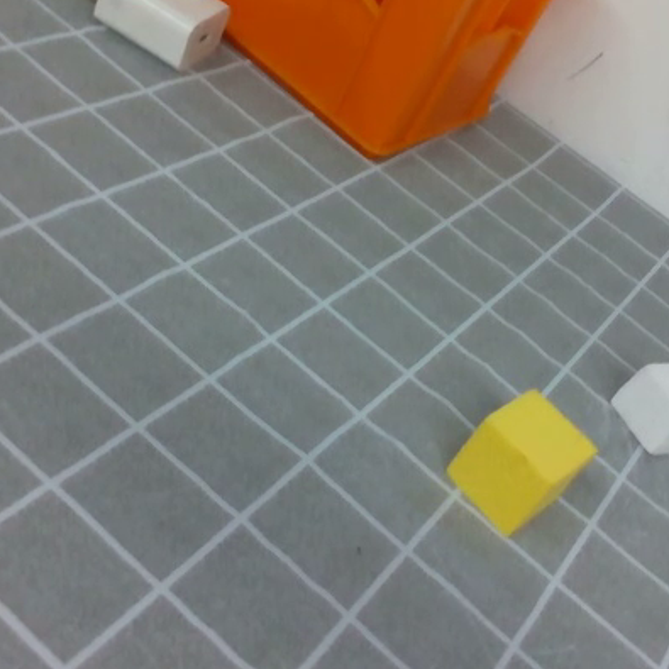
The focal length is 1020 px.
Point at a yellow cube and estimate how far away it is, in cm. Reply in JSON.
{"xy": [524, 454], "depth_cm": 37.4}
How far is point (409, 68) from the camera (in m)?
0.517
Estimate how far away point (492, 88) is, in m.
0.612
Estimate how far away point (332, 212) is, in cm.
49.8
